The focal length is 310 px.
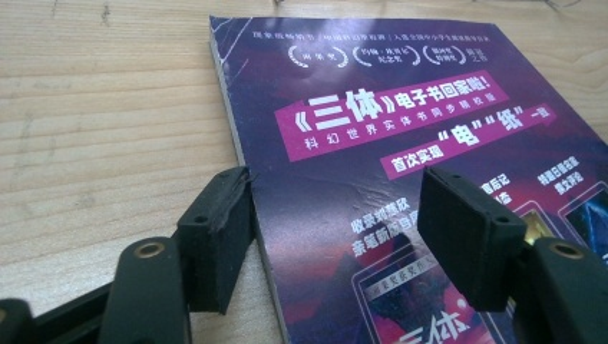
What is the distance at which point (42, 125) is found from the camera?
0.113 metres

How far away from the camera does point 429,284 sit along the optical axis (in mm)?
99

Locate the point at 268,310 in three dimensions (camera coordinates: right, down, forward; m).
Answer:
(-0.011, 0.044, 0.098)

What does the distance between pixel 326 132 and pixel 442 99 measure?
0.068 m

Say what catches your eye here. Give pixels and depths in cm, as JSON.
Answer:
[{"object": "magazine", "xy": [400, 129], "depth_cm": 13.3}]

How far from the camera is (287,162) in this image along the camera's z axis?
0.362ft

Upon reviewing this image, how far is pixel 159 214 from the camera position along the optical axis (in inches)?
4.15

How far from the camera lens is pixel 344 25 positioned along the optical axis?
0.162 meters

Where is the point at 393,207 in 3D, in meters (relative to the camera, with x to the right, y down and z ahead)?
(0.033, 0.013, 0.112)

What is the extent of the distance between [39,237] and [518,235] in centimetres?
12.9

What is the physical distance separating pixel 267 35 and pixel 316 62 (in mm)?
26

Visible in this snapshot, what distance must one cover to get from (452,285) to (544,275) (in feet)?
0.165

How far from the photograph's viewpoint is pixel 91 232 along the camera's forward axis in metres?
0.098

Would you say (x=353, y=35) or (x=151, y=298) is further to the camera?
(x=353, y=35)

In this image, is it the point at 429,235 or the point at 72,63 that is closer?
the point at 429,235

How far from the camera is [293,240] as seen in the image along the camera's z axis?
0.097 metres

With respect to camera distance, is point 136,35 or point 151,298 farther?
point 136,35

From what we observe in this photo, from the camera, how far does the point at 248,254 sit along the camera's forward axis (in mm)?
100
